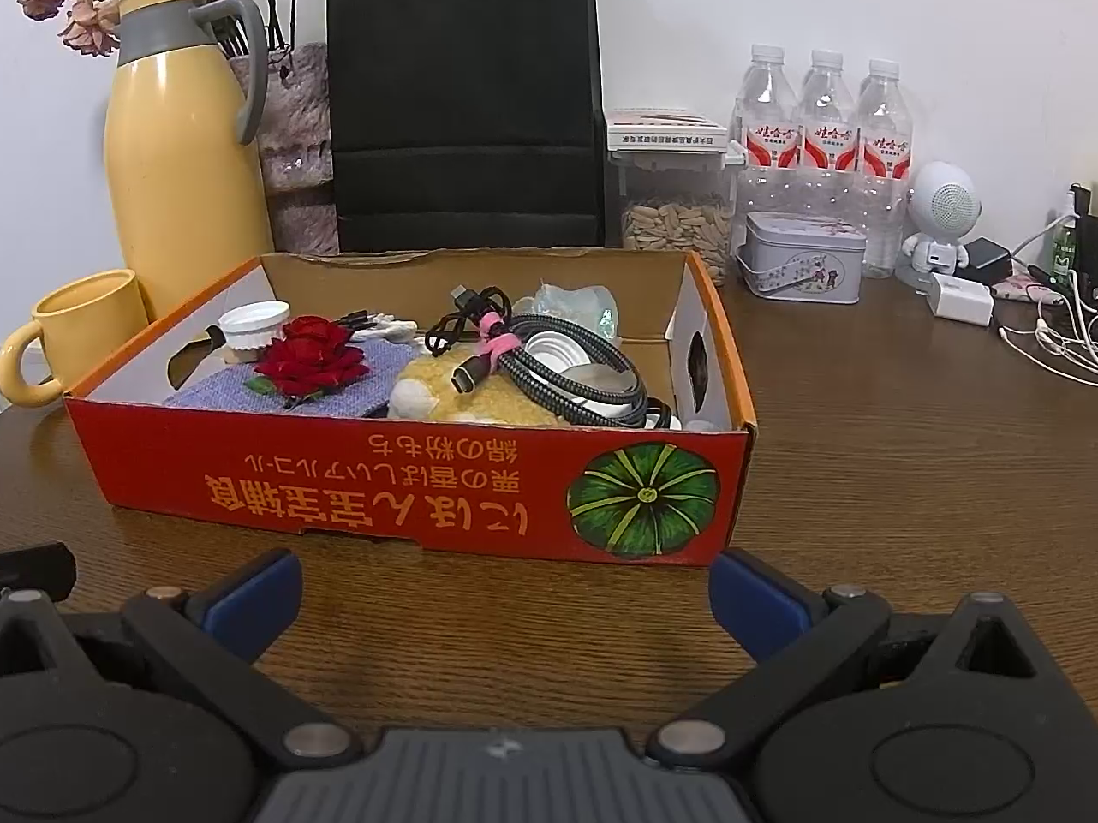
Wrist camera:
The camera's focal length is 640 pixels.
**Reading the picture as a north-up map, is the red rose seen at (312, 360) further south than the yellow jug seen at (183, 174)?**
yes

**If this image were split down the middle into two tiles, which tile would hold the red rose seen at (312, 360), right or left?**
left

**Rotate this image 180 degrees: would the red rose seen at (312, 360) then appear higher than the yellow jug?**
yes

**Because of the yellow jug, which side of the frame is the safe lane, right or left?**
right

